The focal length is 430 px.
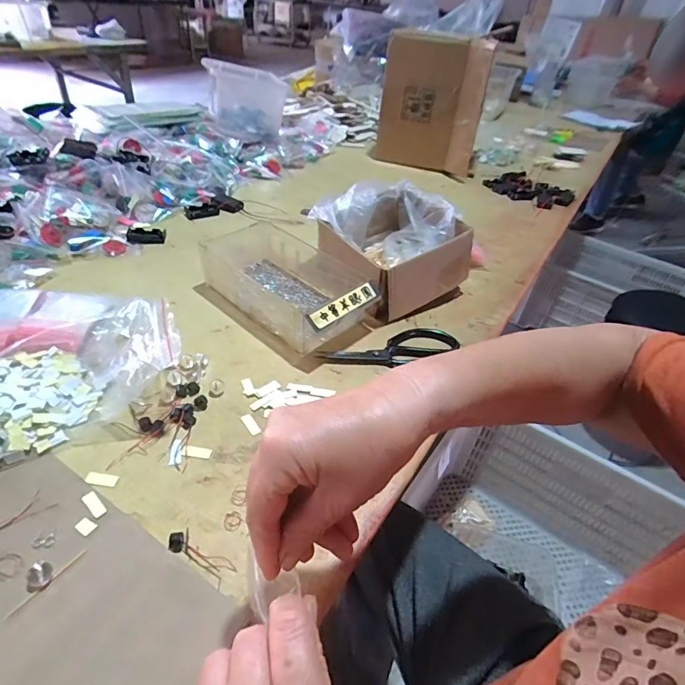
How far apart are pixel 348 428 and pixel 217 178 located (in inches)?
32.39

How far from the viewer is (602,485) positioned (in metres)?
1.015

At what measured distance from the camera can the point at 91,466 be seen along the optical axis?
0.397 m

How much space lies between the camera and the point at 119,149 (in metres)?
0.814

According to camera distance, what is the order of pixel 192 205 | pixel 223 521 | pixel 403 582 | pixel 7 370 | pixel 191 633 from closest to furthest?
pixel 191 633, pixel 223 521, pixel 7 370, pixel 403 582, pixel 192 205

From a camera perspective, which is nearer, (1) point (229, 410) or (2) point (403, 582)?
(1) point (229, 410)

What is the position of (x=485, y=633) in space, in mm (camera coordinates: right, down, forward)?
(178, 363, 530)

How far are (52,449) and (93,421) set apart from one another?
0.143 ft

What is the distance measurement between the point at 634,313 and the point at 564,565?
0.773 m

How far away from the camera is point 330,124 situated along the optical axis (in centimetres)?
125.3

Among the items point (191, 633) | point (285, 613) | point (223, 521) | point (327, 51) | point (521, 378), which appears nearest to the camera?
point (285, 613)

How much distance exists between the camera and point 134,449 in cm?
41.3

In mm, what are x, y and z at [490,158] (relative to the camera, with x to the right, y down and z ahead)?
(437, -544, 1259)

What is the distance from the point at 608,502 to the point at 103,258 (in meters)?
1.184

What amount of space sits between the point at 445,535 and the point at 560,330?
1.309ft

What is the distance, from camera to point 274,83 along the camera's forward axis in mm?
1045

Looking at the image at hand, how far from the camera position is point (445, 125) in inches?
44.29

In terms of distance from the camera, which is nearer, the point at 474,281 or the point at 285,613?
the point at 285,613

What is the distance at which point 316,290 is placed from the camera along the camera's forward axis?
640 millimetres

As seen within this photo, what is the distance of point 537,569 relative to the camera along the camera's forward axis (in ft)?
3.476

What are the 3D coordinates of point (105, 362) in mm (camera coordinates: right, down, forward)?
(-265, 23, 475)

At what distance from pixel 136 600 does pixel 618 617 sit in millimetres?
329

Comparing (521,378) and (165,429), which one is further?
(165,429)
